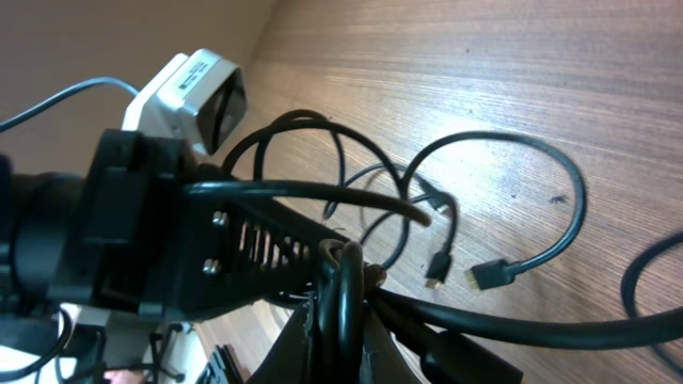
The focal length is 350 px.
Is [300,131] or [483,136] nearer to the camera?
[483,136]

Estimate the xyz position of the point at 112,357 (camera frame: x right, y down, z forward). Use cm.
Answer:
(-146.1, 108.1, 222.0)

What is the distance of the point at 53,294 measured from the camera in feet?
0.348

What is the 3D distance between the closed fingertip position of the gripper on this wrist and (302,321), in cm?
2.0

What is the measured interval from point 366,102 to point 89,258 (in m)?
0.406

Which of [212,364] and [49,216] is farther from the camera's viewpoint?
[212,364]

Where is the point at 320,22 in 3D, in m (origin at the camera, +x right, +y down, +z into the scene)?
(-0.031, -0.300, 0.615)

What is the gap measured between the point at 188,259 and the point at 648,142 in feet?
1.018

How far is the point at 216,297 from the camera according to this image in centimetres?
13.7

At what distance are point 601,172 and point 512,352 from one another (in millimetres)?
156

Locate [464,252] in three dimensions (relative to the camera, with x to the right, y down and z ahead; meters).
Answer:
(0.118, 0.057, 0.321)

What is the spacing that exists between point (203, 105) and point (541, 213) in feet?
0.878

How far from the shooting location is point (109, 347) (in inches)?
85.72

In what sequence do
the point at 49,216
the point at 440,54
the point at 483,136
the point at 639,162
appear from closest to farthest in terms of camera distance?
the point at 49,216
the point at 639,162
the point at 483,136
the point at 440,54

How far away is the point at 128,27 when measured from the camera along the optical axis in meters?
0.637

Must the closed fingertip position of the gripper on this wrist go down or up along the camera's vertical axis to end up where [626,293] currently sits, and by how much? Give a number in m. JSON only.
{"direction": "down", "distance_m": 0.035}

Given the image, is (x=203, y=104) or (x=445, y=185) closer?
(x=203, y=104)

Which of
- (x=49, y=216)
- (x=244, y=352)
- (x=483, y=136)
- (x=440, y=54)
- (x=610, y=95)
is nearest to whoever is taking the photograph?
(x=49, y=216)

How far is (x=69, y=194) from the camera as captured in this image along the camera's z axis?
5.50 inches

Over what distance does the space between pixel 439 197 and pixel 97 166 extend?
0.984 ft

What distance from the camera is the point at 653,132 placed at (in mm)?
247

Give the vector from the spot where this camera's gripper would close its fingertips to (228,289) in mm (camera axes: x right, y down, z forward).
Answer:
(-44, 5, 46)

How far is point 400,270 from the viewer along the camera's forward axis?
14.32 inches

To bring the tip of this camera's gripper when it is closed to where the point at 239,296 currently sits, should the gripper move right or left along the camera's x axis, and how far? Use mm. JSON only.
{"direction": "left", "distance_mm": 40}

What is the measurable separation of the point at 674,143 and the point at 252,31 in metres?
0.745

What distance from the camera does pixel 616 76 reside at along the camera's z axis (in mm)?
272

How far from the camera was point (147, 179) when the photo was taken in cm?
12.6
